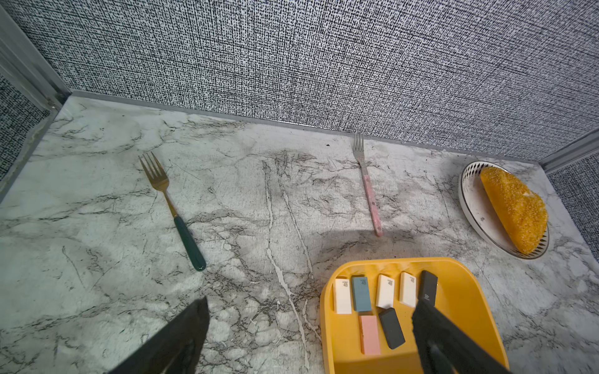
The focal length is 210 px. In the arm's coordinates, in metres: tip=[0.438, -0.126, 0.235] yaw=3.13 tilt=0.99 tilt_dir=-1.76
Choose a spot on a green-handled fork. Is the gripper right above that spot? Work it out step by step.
Green-handled fork: pixel (172, 207)
Where the gripper would land: (265, 311)
Error right in the picture ≈ -0.151 m
Error up in the picture ≈ 0.129 m
Picture right, in the arm's axes = (cos(yaw), sin(yaw)) = (cos(3.13), sin(3.13)) = (-1.000, 0.012)
Picture up, in the arm's axes = (-sin(yaw), cos(yaw)) = (-0.012, -1.000)
Move = error right × picture right + error up × picture up = -0.151 × (-1.000, 0.012) + 0.129 × (-0.012, -1.000) = (0.149, -0.131) m
New position = tip + move = (0.438, -0.126) + (0.149, -0.131) = (0.587, -0.257) m
Length of the move = √(0.149² + (-0.131)²) = 0.198 m
Lined up (within 0.02 m)? 0.198 ≥ 0.02, so no
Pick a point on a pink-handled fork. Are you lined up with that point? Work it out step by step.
Pink-handled fork: pixel (370, 190)
Where the gripper would land: (265, 311)
Error right in the picture ≈ 0.181 m
Error up in the picture ≈ 0.190 m
Picture right, in the arm's axes = (cos(yaw), sin(yaw)) = (cos(3.13), sin(3.13)) = (-1.000, 0.012)
Picture up, in the arm's axes = (-sin(yaw), cos(yaw)) = (-0.012, -1.000)
Move = error right × picture right + error up × picture up = 0.181 × (-1.000, 0.012) + 0.190 × (-0.012, -1.000) = (-0.183, -0.188) m
New position = tip + move = (0.438, -0.126) + (-0.183, -0.188) = (0.255, -0.314) m
Length of the move = √((-0.183)² + (-0.188)²) = 0.262 m
Lined up (within 0.02 m)? 0.262 ≥ 0.02, so no
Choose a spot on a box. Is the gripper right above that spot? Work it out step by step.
Box: pixel (466, 292)
Where the gripper would land: (265, 311)
Error right in the picture ≈ 0.303 m
Error up in the picture ≈ 0.024 m
Picture right, in the arm's axes = (cos(yaw), sin(yaw)) = (cos(3.13), sin(3.13)) = (-1.000, 0.012)
Picture up, in the arm's axes = (-sin(yaw), cos(yaw)) = (-0.012, -1.000)
Move = error right × picture right + error up × picture up = 0.303 × (-1.000, 0.012) + 0.024 × (-0.012, -1.000) = (-0.303, -0.020) m
New position = tip + move = (0.438, -0.126) + (-0.303, -0.020) = (0.135, -0.146) m
Length of the move = √((-0.303)² + (-0.020)²) = 0.304 m
Lined up (within 0.02 m)? 0.304 ≥ 0.02, so no
